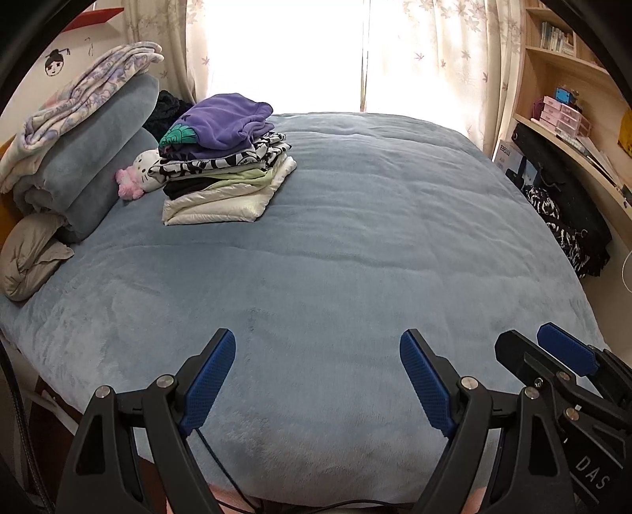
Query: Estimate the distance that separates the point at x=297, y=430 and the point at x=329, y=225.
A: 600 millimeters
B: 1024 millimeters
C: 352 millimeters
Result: C: 352 millimeters
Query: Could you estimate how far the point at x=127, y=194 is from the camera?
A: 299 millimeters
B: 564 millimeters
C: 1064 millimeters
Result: B: 564 millimeters
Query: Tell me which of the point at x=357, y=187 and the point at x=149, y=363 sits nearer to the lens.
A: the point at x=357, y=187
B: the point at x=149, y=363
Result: B: the point at x=149, y=363
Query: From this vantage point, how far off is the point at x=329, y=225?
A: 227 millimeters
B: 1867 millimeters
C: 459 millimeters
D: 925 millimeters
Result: C: 459 millimeters
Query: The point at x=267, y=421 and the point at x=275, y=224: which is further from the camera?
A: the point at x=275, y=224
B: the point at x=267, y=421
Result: A: the point at x=275, y=224
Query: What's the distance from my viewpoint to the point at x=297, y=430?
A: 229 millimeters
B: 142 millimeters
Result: A: 229 millimeters
